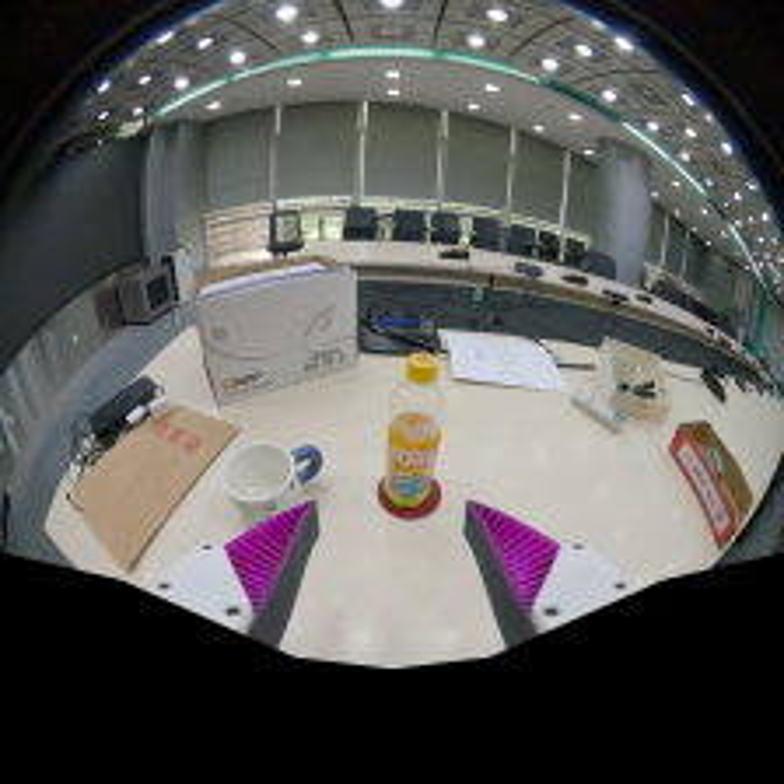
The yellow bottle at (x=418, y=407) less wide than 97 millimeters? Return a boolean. true
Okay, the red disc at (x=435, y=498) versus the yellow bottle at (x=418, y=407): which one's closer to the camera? the yellow bottle
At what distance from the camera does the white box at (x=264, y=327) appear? 509 millimeters
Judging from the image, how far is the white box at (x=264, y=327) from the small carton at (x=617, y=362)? 820 millimeters
